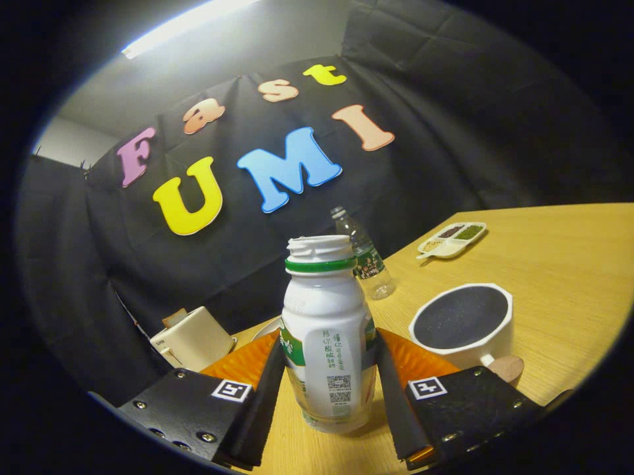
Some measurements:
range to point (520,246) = 232 mm
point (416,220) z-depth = 729 mm
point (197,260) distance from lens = 697 mm
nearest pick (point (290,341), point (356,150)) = point (290,341)
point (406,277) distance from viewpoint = 393 mm
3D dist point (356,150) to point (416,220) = 365 mm
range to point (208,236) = 703 mm
